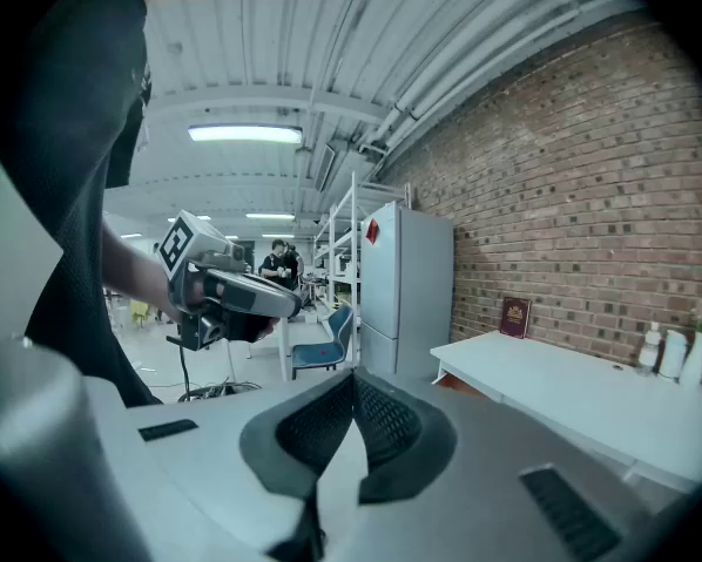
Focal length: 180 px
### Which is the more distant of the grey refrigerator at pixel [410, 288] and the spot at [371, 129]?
spot at [371, 129]

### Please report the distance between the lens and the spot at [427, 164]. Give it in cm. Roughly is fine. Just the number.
143

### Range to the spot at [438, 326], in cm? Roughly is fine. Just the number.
118

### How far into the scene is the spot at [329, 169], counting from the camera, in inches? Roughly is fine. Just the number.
87

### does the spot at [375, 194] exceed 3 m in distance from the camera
no

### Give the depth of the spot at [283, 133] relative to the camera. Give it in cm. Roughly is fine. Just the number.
140

